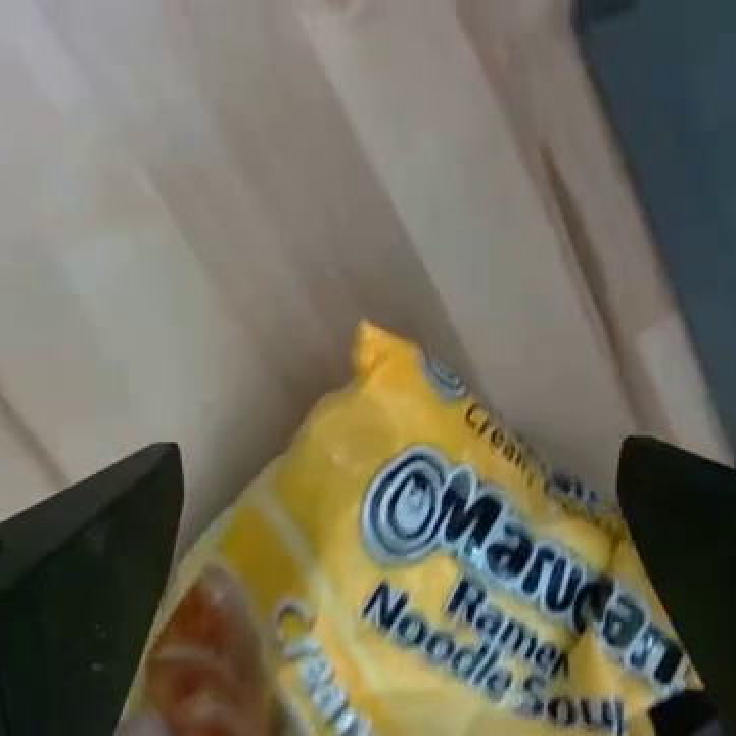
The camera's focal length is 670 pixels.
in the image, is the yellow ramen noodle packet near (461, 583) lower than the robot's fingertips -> Yes.
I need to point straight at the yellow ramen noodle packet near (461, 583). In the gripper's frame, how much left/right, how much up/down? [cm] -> 1.1 cm right, then 3.2 cm down.
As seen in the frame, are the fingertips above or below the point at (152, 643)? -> Above.
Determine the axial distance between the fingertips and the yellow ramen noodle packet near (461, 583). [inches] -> 0.5 in.
